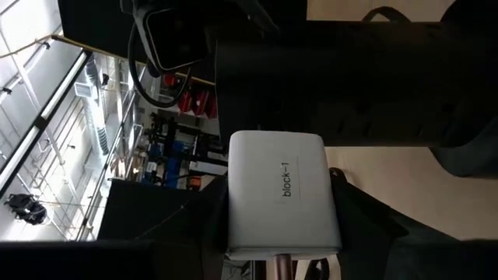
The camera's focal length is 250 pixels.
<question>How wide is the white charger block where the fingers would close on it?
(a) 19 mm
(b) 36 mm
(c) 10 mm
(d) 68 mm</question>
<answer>b</answer>
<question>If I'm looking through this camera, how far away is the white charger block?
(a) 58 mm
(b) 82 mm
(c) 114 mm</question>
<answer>b</answer>
